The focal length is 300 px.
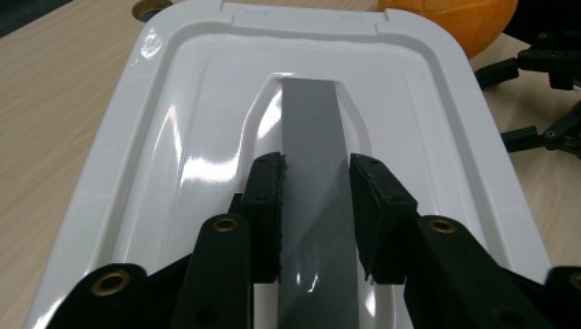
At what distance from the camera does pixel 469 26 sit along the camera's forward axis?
0.266 meters

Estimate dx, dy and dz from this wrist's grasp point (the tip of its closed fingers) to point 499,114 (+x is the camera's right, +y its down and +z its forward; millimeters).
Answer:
(216, -62, 205)

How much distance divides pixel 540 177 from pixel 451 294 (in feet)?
1.019

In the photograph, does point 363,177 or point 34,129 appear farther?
point 34,129

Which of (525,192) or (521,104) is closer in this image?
(525,192)

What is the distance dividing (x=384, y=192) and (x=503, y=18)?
0.983ft

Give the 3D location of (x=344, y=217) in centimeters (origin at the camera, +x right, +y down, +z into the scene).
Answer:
(1.7, 1.7, 9.5)

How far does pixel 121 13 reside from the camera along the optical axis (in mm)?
354

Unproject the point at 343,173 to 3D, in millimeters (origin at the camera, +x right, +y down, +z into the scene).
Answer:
(19, 3, 105)

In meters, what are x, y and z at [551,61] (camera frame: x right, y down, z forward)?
(0.243, -0.097, 0.275)

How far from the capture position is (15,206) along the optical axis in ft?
0.778

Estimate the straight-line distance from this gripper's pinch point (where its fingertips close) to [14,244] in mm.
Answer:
250

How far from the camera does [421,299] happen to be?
0.217 ft

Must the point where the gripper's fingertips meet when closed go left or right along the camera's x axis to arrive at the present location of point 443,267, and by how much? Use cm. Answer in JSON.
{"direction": "right", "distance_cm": 2.0}

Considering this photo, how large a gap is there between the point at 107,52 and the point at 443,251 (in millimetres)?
376

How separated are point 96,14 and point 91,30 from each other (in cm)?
2.9

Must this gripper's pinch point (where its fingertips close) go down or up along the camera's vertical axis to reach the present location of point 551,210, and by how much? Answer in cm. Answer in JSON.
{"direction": "down", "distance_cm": 3.4}

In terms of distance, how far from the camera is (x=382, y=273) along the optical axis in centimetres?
8.0

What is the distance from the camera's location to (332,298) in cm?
8.2

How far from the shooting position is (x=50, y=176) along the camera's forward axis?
0.251 metres

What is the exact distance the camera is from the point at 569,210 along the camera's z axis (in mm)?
267

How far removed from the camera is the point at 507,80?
0.343 m

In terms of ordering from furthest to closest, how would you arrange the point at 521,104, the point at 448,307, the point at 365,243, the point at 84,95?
the point at 521,104, the point at 84,95, the point at 365,243, the point at 448,307

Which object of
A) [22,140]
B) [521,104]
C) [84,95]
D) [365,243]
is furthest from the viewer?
[521,104]

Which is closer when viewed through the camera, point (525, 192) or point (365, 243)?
point (365, 243)

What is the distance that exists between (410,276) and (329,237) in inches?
1.01

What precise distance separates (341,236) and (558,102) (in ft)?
1.257
